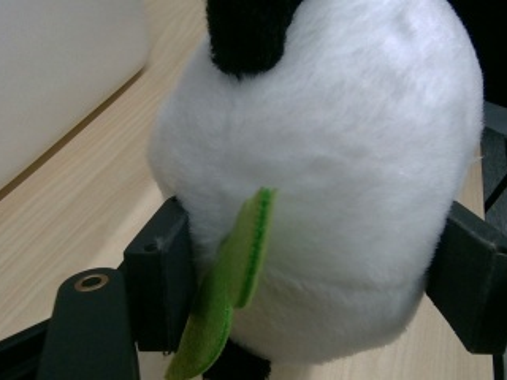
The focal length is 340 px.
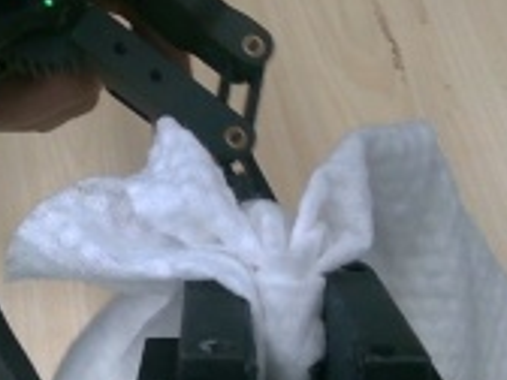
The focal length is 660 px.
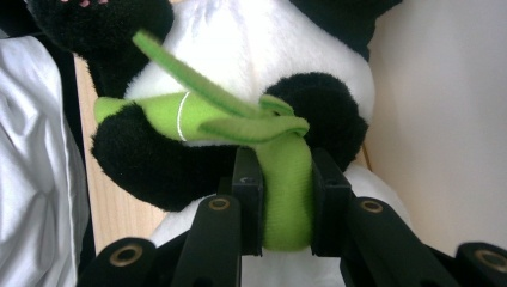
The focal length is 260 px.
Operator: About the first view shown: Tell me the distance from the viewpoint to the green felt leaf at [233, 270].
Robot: I'd estimate 76 mm.
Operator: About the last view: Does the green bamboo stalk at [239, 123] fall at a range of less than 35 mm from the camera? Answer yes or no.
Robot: no
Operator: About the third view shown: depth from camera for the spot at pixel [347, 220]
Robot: 68 mm.
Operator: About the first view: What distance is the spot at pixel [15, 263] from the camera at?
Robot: Maybe 213 mm.
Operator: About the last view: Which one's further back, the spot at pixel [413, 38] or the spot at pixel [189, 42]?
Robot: The spot at pixel [413, 38] sits farther back.
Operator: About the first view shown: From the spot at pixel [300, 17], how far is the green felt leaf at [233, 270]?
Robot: About 55 mm.
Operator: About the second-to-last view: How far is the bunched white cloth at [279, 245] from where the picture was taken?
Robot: Looks like 94 mm.
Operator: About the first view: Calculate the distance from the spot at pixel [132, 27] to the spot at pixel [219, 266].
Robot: Close to 281 mm.
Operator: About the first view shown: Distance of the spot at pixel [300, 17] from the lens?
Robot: The camera is 70 mm from the spot at pixel [300, 17].
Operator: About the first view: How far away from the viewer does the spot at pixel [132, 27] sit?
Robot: Maybe 296 mm.
